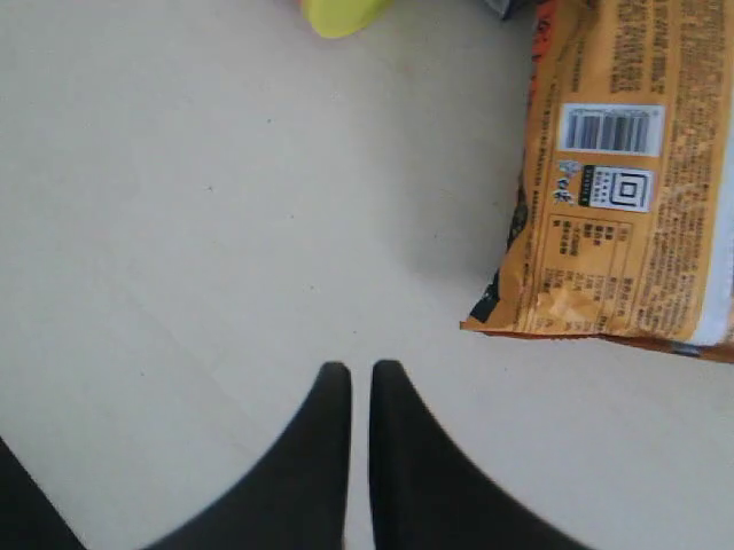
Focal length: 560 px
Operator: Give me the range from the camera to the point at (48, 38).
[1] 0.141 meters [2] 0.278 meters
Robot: 2
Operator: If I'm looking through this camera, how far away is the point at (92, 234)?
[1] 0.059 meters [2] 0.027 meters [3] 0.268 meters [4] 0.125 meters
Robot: 3
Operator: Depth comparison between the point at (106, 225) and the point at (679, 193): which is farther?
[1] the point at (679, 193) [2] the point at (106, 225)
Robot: 2
